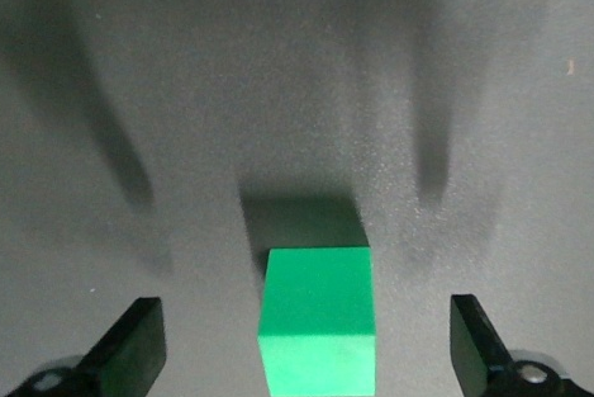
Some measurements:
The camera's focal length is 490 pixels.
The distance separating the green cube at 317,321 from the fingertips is 0.02 m.
